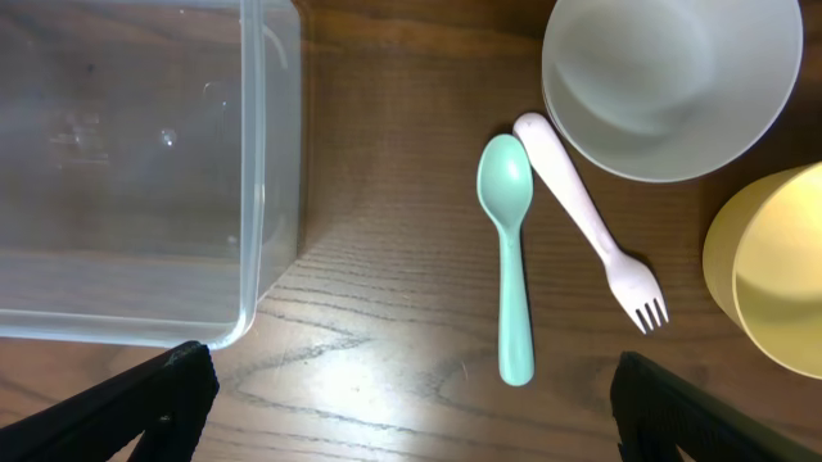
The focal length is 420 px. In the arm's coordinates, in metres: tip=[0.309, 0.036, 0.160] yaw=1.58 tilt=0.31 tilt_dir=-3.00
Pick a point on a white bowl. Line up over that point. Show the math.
White bowl: at (668, 77)
Where the gripper would land: (420, 251)
Gap right in the picture ≈ 0.144 m
Gap up in the picture ≈ 0.107 m
Picture right, in the arm's axes = (cos(yaw), sin(yaw)) = (cos(1.58), sin(1.58)) = (-0.009, 1.000)
Picture up, in the arm's axes = (-sin(yaw), cos(yaw)) = (-1.000, -0.009)
Move = gap right × picture right + gap up × picture up = 0.144 × (-0.009, 1.000) + 0.107 × (-1.000, -0.009) = (-0.108, 0.143) m
New position = tip + move = (0.309, 0.036) + (-0.108, 0.143) = (0.201, 0.179) m
Length of the move = √((-0.108)² + 0.143²) = 0.179 m
Already lined up (within 0.02 m)? 0.179 ≥ 0.02, so no
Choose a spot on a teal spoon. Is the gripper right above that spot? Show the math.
Teal spoon: at (510, 258)
Where the gripper would land: (420, 251)
Gap right in the picture ≈ 0.057 m
Gap up in the picture ≈ -0.003 m
Picture right, in the arm's axes = (cos(yaw), sin(yaw)) = (cos(1.58), sin(1.58)) = (-0.009, 1.000)
Picture up, in the arm's axes = (-sin(yaw), cos(yaw)) = (-1.000, -0.009)
Move = gap right × picture right + gap up × picture up = 0.057 × (-0.009, 1.000) + (-0.003) × (-1.000, -0.009) = (0.002, 0.057) m
New position = tip + move = (0.309, 0.036) + (0.002, 0.057) = (0.311, 0.093) m
Length of the move = √(0.002² + 0.057²) = 0.057 m
Lined up (within 0.02 m)? 0.057 ≥ 0.02, so no
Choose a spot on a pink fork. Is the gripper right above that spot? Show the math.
Pink fork: at (591, 218)
Where the gripper would land: (420, 251)
Gap right in the picture ≈ 0.104 m
Gap up in the picture ≈ 0.023 m
Picture right, in the arm's axes = (cos(yaw), sin(yaw)) = (cos(1.58), sin(1.58)) = (-0.009, 1.000)
Picture up, in the arm's axes = (-sin(yaw), cos(yaw)) = (-1.000, -0.009)
Move = gap right × picture right + gap up × picture up = 0.104 × (-0.009, 1.000) + 0.023 × (-1.000, -0.009) = (-0.024, 0.104) m
New position = tip + move = (0.309, 0.036) + (-0.024, 0.104) = (0.285, 0.140) m
Length of the move = √((-0.024)² + 0.104²) = 0.107 m
Lined up (within 0.02 m)? 0.107 ≥ 0.02, so no
